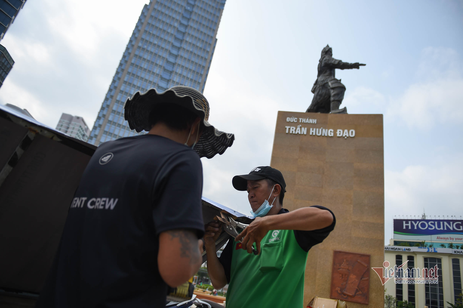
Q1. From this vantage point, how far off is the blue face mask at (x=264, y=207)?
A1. 1.62 m

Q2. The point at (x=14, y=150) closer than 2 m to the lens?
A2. yes

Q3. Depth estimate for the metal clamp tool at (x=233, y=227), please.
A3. 1.40 m

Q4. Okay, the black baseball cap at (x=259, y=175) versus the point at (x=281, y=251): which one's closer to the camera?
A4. the point at (x=281, y=251)

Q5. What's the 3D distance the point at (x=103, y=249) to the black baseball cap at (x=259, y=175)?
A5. 0.94 m

